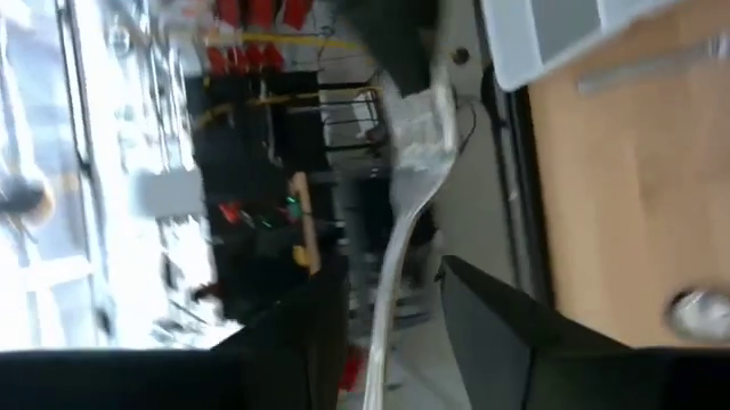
need distance the spot at [17, 188] to the spot at [319, 125]
A. 4.45 m B. 2.41 m C. 8.19 m D. 15.10 m
B
What is the Euclidean distance between the spot at [176, 324] and the spot at [167, 72]?
A. 0.75 m B. 2.16 m C. 1.27 m
B
Depth reading at the spot at [175, 109]?
A. 3.18 m B. 1.77 m
A
Estimate the real-world distance between the spot at [289, 149] and the spot at [164, 179].
A. 1.11 m B. 2.09 m
A
Tell me the distance from the viewpoint to the spot at [176, 324].
A. 6.46 m B. 3.06 m
B
